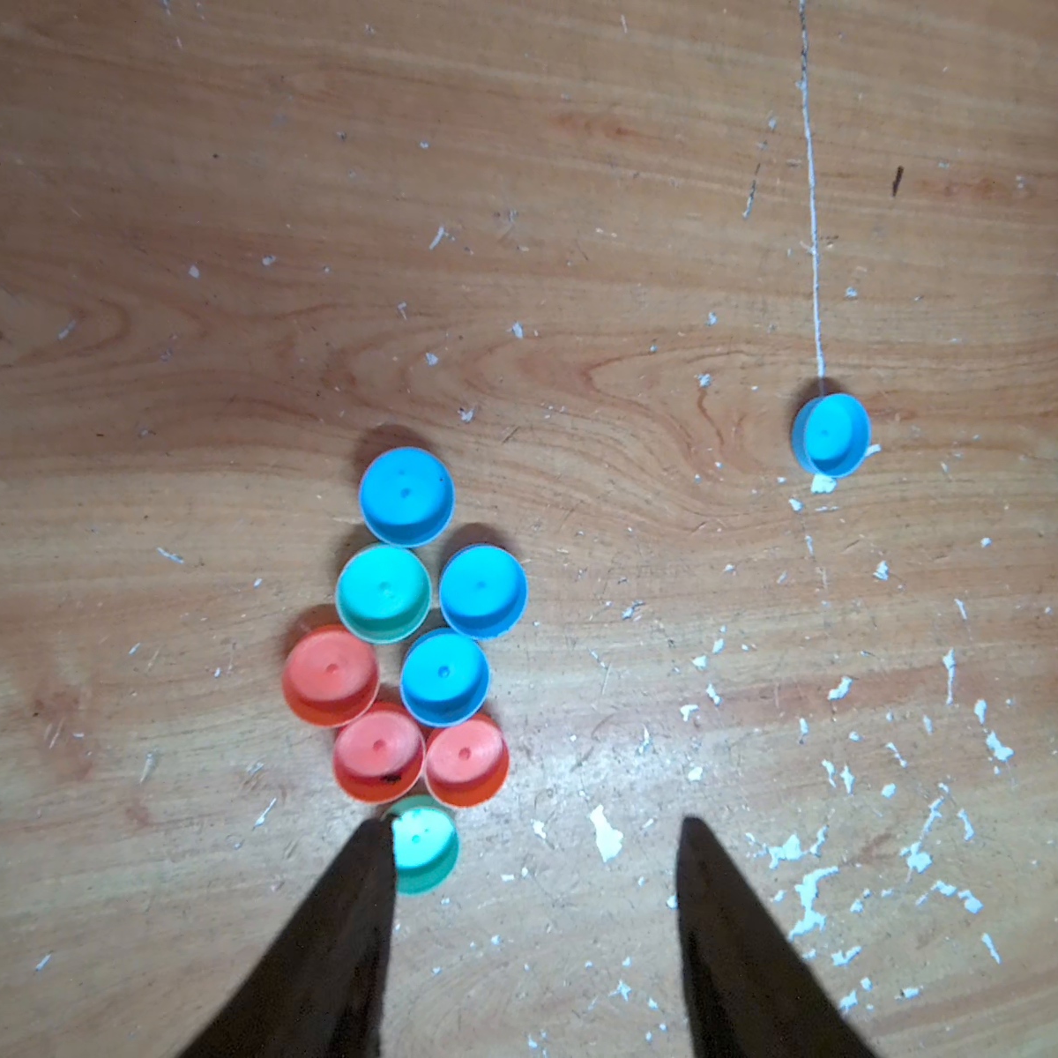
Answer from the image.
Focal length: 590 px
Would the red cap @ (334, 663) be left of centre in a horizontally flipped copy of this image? No
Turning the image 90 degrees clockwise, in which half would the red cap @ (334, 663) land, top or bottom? Top
